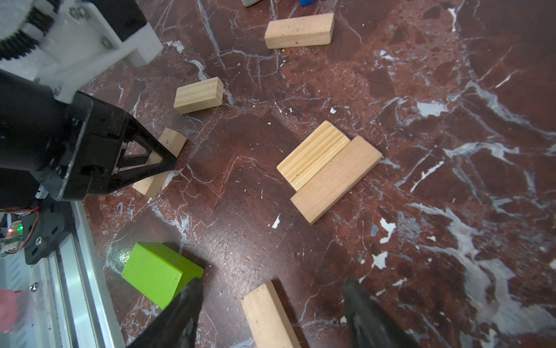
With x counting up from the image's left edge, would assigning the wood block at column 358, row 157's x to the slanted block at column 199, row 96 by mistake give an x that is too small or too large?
too large
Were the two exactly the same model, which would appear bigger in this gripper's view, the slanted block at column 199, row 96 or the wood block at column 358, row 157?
the wood block
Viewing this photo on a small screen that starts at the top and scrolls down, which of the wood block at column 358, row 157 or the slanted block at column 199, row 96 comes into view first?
the slanted block
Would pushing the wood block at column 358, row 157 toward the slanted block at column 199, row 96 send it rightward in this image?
no
